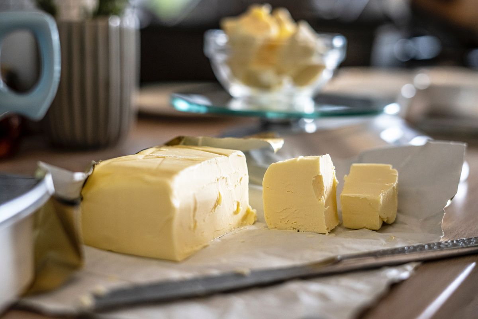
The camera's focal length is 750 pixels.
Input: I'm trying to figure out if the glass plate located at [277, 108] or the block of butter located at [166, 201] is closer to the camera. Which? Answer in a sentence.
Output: That would be the block of butter.
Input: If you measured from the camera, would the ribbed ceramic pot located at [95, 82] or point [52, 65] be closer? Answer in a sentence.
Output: The nearer one is point [52, 65].
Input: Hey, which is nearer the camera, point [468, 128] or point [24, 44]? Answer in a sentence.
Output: I'd say point [24, 44].
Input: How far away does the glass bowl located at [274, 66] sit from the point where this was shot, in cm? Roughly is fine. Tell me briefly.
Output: Maybe 65 cm.
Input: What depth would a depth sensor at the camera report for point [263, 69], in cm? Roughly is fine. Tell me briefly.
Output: 65 cm from the camera.
